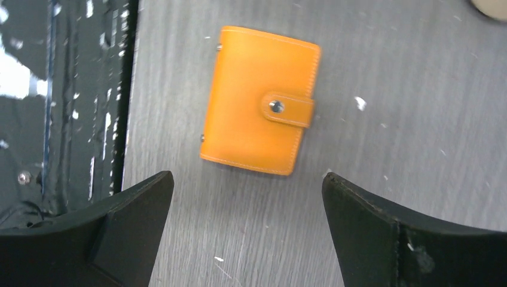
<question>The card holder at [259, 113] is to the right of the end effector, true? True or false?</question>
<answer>True</answer>
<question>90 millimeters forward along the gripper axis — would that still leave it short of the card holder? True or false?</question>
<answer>False</answer>
